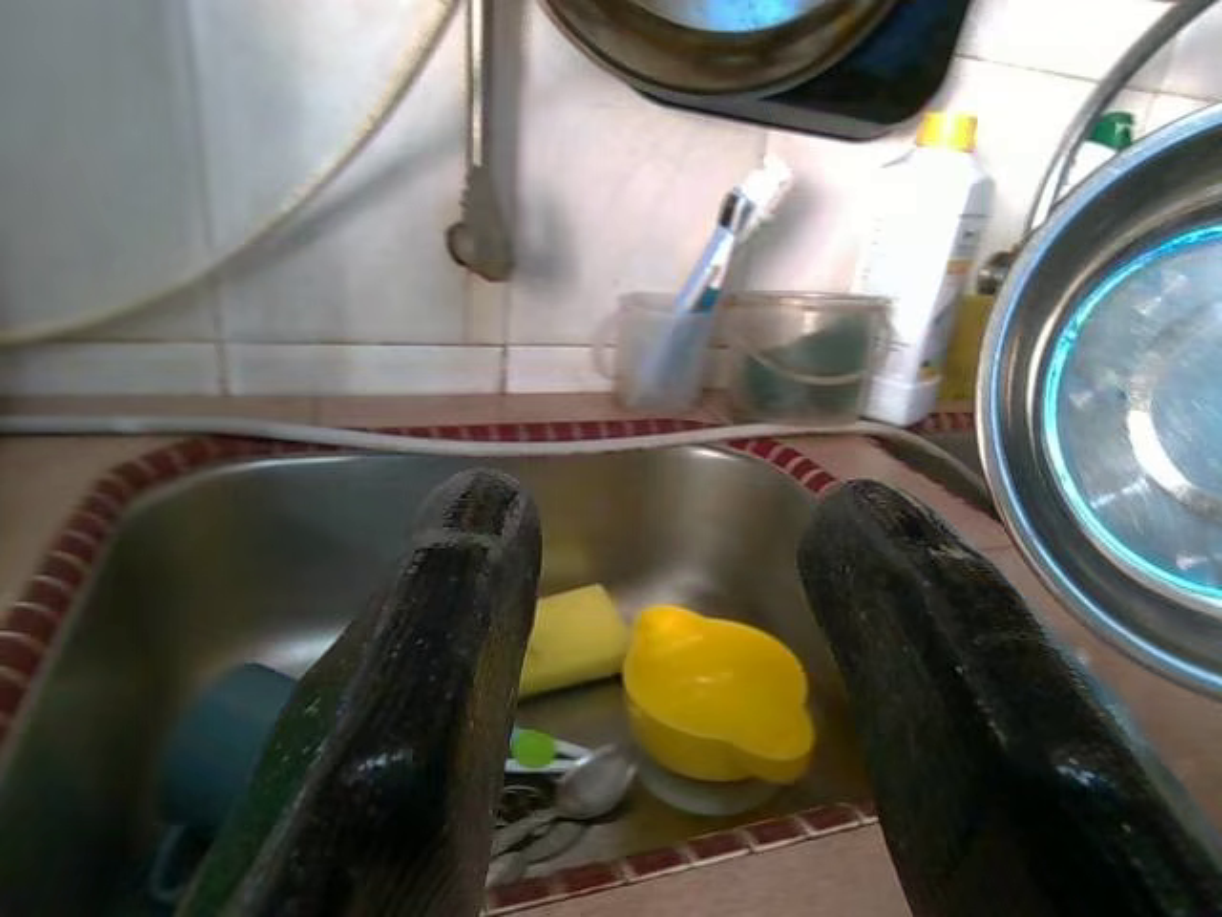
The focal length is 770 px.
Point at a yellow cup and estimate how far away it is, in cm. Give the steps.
Location: (716, 698)
Edges: (623, 677), (812, 726)
Apparent size = √((812 − 623)² + (726 − 677)²) = 195 px
Real size ≈ 10.5 cm
Depth = focal length × real size ÷ apparent size = 770 × 10.5 ÷ 195 = 41.5 cm
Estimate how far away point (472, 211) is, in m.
0.444
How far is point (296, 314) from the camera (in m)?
0.496
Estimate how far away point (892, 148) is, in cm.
58.9
